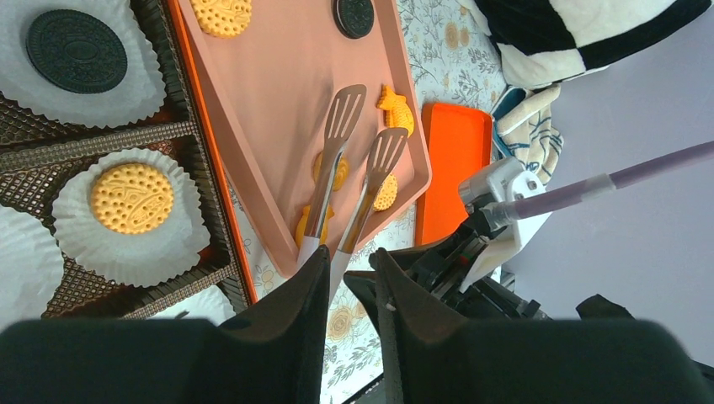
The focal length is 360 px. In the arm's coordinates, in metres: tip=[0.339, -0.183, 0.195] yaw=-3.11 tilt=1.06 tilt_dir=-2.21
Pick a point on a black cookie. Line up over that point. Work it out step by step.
Black cookie: at (77, 50)
Spot straight below the gripper: (182, 212)
Error right in the image ≈ -0.056 m
Error up in the image ≈ 0.100 m
Image right, in the arm's axes = (cos(yaw), sin(yaw)) = (cos(-3.11), sin(-3.11)) = (-1.000, -0.032)
Image up, in the arm's axes = (-sin(yaw), cos(yaw)) = (0.032, -1.000)
Move = error right × image right + error up × image up = -0.056 × (-1.000, -0.032) + 0.100 × (0.032, -1.000) = (0.059, -0.098) m
Goal = tip + move = (0.339, -0.183) + (0.059, -0.098) = (0.398, -0.281) m
Distance to move = √(0.059² + (-0.098)²) = 0.114 m
Already lined up (within 0.02 m)? 0.114 ≥ 0.02, so no
